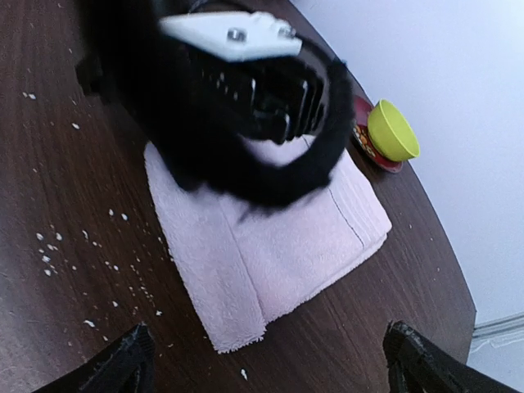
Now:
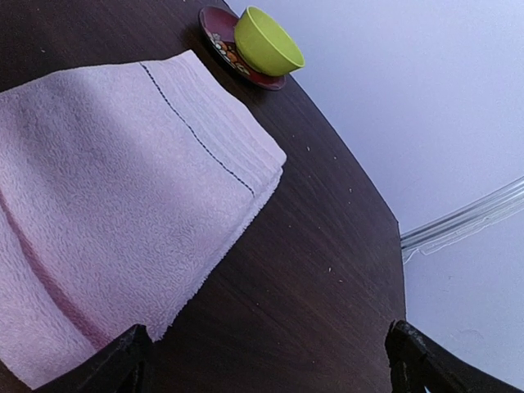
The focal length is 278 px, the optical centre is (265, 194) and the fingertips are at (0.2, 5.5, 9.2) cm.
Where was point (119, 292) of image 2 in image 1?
[272, 281]
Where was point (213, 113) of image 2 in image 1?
[346, 183]
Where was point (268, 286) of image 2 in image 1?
[354, 316]
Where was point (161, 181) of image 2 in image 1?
[308, 221]
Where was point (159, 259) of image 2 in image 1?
[298, 267]
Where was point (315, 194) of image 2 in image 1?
[407, 263]
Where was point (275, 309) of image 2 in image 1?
[354, 334]
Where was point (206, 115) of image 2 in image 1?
[341, 184]
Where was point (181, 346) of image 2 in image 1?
[287, 330]
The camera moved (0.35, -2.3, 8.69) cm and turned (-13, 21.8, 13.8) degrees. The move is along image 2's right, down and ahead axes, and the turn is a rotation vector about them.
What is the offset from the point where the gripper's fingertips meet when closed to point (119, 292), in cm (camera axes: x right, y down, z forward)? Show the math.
Same point in image 1: (272, 281)
Lens distortion: too large to triangulate
Depth ~ 11.3 cm
Right of the camera ~ -6.9 cm
Down from the camera ~ 4.6 cm
From the fingertips = (right, down, depth) - fingertips = (-6.9, 4.6, 11.3) - (0.2, 5.5, 9.2) = (-7.1, -0.9, 2.1) cm
Would closing now pinch that exact spot? no
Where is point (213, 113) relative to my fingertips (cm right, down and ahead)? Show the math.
Same point in image 1: (346, 183)
Lens distortion: too large to triangulate
Depth ~ 22.4 cm
Right of the camera ~ -4.4 cm
Down from the camera ~ -6.8 cm
From the fingertips = (right, down, depth) - fingertips = (-4.4, -6.8, 22.4) - (0.2, 5.5, 9.2) = (-4.6, -12.3, 13.2) cm
Would closing now pinch that exact spot? no
